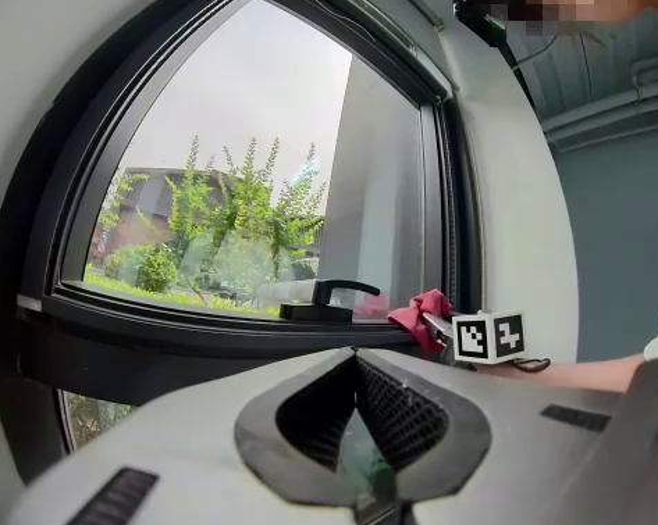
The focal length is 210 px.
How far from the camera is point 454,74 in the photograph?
1.780 feet

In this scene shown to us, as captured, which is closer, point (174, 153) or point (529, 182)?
point (174, 153)

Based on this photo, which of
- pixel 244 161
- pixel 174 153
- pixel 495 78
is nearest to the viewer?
pixel 174 153

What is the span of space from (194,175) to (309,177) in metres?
0.215

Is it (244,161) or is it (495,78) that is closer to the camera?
(244,161)

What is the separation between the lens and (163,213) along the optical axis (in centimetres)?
27.8

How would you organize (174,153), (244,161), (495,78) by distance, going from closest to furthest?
(174,153), (244,161), (495,78)

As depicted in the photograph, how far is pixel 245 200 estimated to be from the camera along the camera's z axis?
33.9cm

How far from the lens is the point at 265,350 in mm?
217

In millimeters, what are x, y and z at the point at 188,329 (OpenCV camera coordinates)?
(-132, 64, 178)

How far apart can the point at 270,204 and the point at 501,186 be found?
572 mm

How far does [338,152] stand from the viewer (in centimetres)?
45.2

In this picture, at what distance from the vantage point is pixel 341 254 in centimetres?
47.6

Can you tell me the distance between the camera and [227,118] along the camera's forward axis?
0.306m

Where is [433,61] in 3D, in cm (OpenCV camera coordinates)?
(31.9, -64.0, 44.4)

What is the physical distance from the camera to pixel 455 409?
0.168 ft

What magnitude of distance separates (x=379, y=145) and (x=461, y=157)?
0.825 feet

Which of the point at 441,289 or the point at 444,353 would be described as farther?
the point at 441,289

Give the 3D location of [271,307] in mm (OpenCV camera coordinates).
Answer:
(-96, 76, 349)

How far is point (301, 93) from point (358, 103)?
188 mm

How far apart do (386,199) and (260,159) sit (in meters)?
0.357

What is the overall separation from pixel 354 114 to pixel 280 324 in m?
0.535

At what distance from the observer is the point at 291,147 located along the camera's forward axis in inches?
15.01
